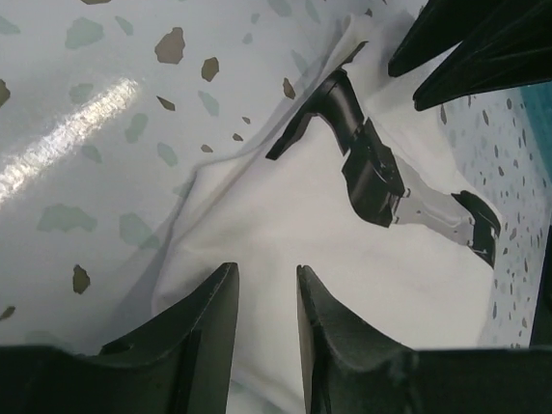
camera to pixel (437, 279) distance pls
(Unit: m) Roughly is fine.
Approximately 0.24 meters
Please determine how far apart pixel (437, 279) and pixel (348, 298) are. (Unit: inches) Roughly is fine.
Approximately 3 inches
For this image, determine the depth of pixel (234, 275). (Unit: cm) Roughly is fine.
Approximately 14 centimeters
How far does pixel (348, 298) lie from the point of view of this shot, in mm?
Approximately 198 millimeters
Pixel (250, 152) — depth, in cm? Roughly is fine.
Approximately 19 centimeters
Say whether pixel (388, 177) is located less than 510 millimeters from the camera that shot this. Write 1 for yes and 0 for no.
1
